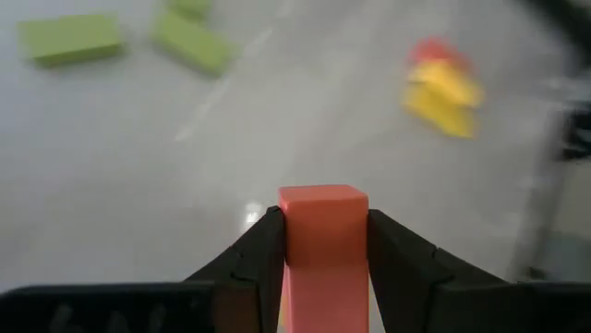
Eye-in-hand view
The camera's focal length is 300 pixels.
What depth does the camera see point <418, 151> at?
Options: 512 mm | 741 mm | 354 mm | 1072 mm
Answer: 354 mm
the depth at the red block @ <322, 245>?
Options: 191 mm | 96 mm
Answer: 96 mm
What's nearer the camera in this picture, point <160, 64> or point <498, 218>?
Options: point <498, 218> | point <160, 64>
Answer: point <160, 64>
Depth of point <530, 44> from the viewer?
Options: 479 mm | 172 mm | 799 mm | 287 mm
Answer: 479 mm
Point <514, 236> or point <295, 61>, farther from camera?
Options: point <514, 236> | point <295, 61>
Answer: point <514, 236>
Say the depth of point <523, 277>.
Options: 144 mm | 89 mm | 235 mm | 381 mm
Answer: 381 mm
